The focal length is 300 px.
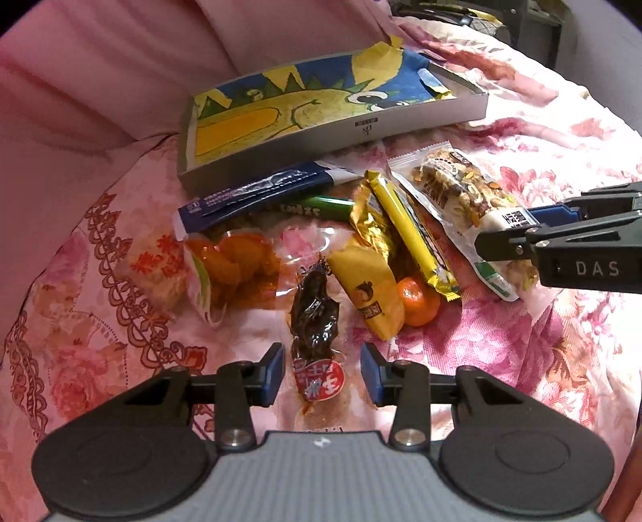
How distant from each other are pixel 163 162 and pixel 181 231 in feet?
0.595

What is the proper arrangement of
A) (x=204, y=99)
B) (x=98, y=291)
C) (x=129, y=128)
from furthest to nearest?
(x=204, y=99) → (x=129, y=128) → (x=98, y=291)

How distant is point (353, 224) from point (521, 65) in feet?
1.551

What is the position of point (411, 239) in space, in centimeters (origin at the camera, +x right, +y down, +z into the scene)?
(5.6, -2.5, 18.5)

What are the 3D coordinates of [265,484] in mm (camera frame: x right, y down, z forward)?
(-11, 39, 46)

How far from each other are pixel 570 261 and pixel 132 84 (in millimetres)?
527

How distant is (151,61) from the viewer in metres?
0.314

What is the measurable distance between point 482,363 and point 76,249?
1.333 feet

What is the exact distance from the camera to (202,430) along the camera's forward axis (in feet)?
0.535

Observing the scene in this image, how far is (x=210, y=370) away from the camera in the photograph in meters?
0.187

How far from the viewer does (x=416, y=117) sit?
0.871 ft

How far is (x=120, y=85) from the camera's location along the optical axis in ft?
0.949

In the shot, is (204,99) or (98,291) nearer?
(98,291)

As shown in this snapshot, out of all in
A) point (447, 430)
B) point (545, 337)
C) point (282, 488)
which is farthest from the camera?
point (545, 337)

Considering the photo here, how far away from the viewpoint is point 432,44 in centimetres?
39.6

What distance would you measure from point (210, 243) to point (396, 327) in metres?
0.132

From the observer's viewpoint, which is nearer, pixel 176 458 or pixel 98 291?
pixel 176 458

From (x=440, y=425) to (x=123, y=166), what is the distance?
464mm

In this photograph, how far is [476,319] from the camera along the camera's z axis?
190mm

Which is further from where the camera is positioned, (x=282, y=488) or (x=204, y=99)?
(x=204, y=99)

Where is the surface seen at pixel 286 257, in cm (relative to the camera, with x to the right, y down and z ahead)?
(-2.8, -1.6, 23.0)

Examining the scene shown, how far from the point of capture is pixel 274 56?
443 millimetres

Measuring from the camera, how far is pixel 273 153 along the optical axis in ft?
0.845
